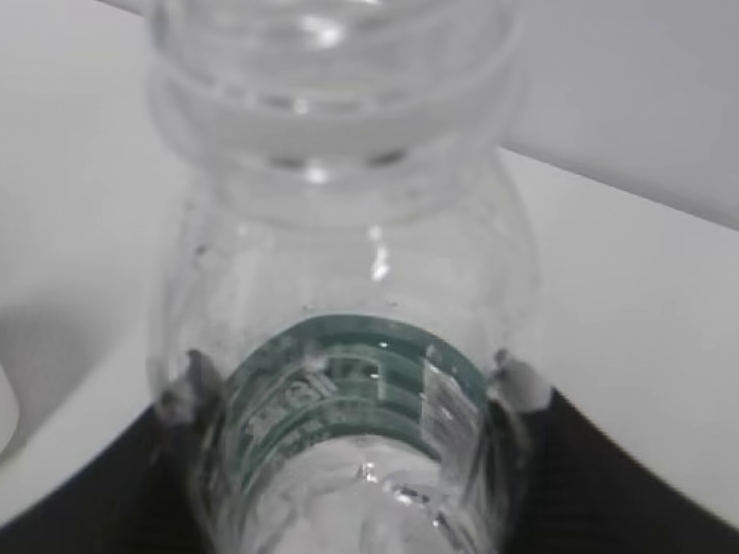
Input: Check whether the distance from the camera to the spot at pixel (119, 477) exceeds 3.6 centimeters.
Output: Yes
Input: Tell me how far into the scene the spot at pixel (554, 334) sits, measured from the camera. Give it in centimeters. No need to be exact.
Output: Around 38 centimeters
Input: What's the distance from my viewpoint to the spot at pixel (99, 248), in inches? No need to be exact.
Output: Around 16 inches
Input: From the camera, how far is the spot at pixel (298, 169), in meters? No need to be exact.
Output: Around 0.43 meters
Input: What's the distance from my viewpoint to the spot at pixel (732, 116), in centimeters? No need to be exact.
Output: Around 39 centimeters
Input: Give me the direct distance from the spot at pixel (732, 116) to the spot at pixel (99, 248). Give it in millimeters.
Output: Around 356 millimeters
